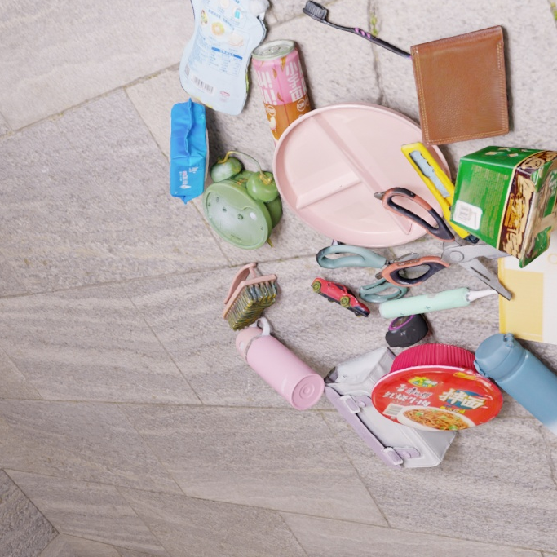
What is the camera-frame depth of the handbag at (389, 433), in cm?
123.3
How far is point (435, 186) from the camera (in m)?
0.891
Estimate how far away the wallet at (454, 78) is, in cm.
82.4
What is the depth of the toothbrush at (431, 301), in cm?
104.8
